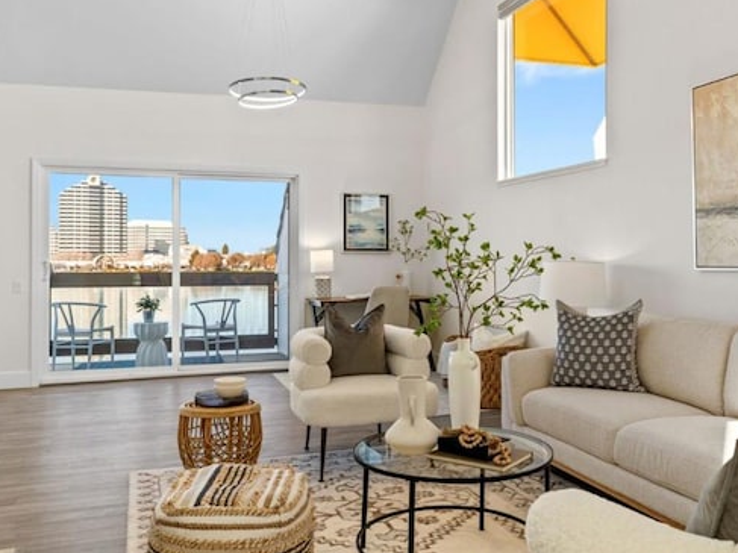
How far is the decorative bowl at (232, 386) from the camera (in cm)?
344.7
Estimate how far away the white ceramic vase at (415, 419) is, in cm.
263.3
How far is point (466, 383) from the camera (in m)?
2.801
